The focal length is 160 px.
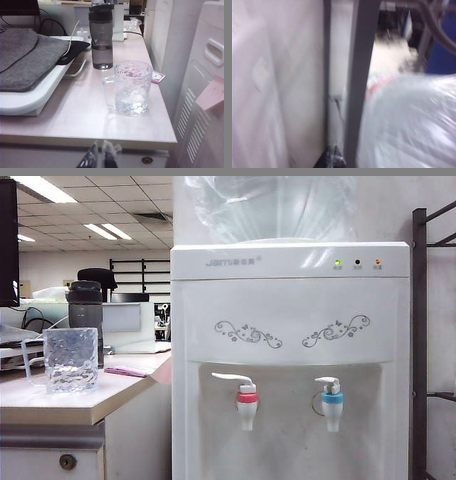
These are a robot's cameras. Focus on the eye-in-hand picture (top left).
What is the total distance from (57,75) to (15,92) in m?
0.092

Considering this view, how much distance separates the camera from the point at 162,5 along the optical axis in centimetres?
58.6

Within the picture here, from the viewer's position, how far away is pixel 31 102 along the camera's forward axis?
289mm

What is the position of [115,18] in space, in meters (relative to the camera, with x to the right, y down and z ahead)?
(0.000, -0.311, 0.749)

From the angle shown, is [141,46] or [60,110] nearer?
[60,110]

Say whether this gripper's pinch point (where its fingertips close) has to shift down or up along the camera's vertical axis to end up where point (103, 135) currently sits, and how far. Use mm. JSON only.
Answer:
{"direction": "down", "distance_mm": 58}

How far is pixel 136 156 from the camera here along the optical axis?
0.333 meters

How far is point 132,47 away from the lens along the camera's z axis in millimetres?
728

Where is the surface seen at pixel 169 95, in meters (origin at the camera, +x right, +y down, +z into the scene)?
(0.203, 0.042, 0.591)

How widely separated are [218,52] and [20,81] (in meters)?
0.412

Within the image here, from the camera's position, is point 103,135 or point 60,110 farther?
point 60,110

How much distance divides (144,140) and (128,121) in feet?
0.173

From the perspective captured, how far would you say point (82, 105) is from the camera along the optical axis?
371 millimetres

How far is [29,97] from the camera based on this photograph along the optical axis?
0.300m

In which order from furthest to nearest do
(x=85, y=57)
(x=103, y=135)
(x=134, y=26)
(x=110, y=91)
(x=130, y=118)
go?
(x=134, y=26) > (x=85, y=57) > (x=110, y=91) > (x=130, y=118) > (x=103, y=135)

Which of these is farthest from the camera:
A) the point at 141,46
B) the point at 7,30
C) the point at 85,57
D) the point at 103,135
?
the point at 141,46

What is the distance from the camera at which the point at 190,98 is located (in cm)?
46.9

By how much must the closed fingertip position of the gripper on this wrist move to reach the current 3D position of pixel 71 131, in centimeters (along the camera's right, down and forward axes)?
(-7.3, 5.3, 21.1)

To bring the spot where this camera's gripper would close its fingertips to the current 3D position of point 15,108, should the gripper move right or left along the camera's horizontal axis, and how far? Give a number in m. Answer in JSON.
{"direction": "left", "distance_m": 0.163}

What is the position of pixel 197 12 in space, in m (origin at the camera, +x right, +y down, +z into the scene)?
(0.229, -0.200, 0.444)

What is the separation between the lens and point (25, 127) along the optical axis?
0.315 metres

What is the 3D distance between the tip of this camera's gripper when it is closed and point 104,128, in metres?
0.223

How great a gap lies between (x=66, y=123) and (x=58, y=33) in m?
0.545

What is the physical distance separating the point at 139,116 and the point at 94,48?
0.895 feet

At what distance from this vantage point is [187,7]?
441 millimetres

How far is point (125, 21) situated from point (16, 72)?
105.9cm

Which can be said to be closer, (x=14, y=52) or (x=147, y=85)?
(x=147, y=85)
